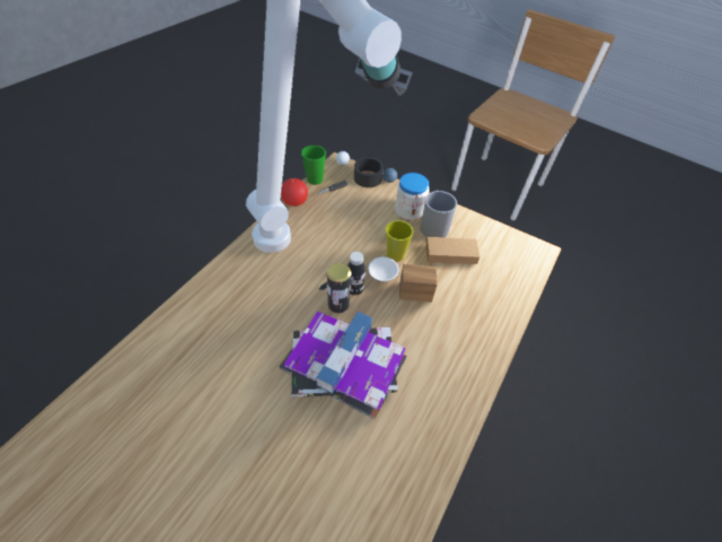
camera-to-cup @ (397,245) distance: 43 inches
range to the box @ (452,251): 45 inches
the bottle @ (357,273) camera depth: 40 inches
distance between the cup @ (397,245) and the bottle @ (357,273): 6 inches
distance between the box @ (452,251) and point (267,221): 19 inches
closer to camera (point (420,272) vs point (721,517)): point (420,272)
Euclidean distance point (420,272) to point (456,261): 6 inches
nearer the camera, point (280,1) or point (533,306): point (280,1)
